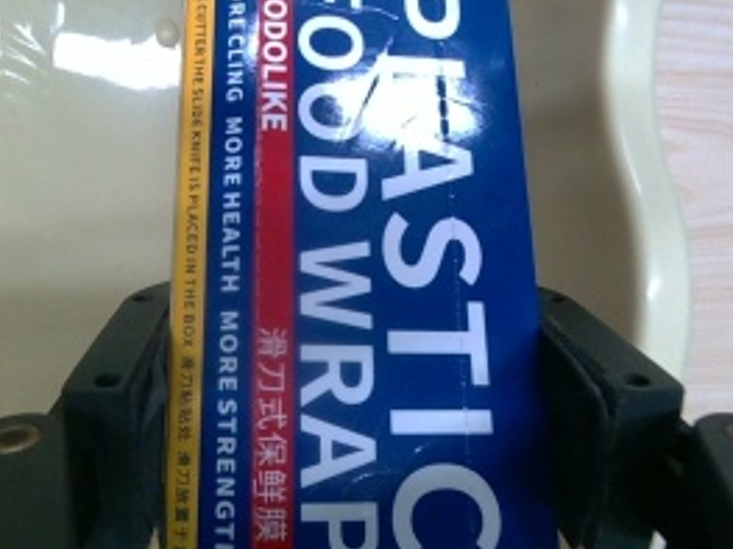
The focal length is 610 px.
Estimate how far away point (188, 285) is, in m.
0.082
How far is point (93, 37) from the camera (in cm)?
21.3
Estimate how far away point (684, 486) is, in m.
0.066
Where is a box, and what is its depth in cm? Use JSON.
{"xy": [358, 475], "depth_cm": 7.7}
